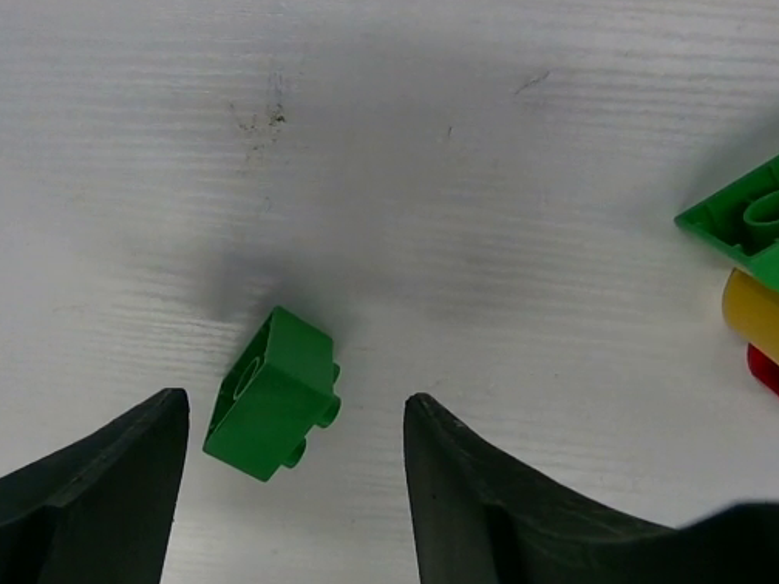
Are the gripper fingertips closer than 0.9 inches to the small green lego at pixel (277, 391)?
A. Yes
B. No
A
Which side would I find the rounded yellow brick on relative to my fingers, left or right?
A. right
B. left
A
